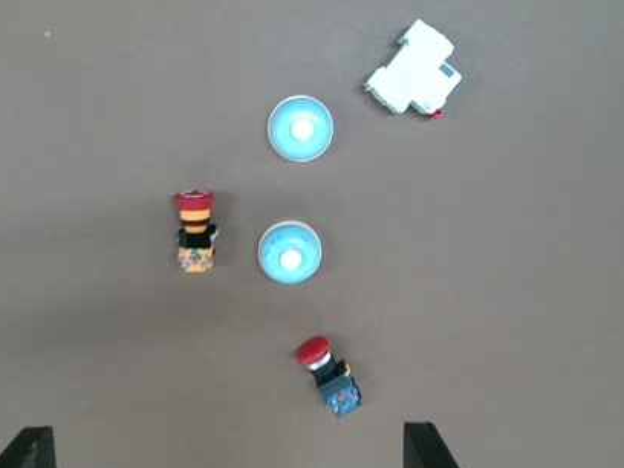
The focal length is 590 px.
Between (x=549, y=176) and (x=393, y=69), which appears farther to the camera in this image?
(x=549, y=176)

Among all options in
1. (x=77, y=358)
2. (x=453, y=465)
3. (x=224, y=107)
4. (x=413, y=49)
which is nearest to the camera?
(x=453, y=465)

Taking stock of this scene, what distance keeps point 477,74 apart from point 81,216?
0.419m

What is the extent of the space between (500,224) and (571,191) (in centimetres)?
7.6

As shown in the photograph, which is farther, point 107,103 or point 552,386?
point 552,386

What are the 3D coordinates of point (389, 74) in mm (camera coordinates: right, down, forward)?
(70, -147, 546)

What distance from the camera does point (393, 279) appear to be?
0.620 m

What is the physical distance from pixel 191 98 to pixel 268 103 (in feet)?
0.248

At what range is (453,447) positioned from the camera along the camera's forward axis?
660mm

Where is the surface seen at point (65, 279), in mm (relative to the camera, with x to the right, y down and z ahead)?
(-258, 47, 600)

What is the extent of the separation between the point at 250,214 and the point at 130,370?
0.213 metres

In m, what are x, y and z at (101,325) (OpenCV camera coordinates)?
(-0.222, 0.096, 0.612)

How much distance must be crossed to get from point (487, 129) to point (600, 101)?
11.2cm

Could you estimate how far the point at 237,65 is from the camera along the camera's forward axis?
0.570 metres

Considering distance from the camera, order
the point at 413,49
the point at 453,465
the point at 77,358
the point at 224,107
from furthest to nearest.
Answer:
1. the point at 77,358
2. the point at 224,107
3. the point at 413,49
4. the point at 453,465

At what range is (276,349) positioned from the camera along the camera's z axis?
24.74 inches

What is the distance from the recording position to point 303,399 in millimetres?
641

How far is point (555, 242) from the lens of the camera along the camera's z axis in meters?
0.620

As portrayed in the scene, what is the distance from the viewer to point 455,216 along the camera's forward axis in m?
0.610

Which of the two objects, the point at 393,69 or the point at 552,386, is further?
the point at 552,386

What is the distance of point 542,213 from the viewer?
61.4 centimetres

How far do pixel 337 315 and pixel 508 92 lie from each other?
28.1cm

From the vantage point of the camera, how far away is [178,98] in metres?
0.573
